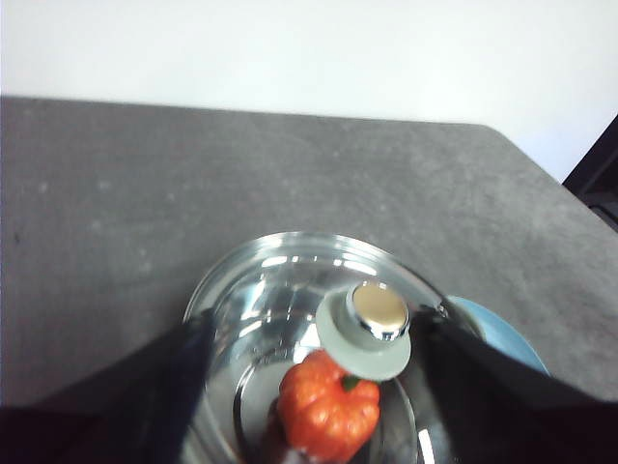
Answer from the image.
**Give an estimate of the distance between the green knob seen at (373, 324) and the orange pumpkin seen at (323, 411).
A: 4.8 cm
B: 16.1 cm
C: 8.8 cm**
C

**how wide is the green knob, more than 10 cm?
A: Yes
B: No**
B

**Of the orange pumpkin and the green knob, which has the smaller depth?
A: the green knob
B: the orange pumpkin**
A

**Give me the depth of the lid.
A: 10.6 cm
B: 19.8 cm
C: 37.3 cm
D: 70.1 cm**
C

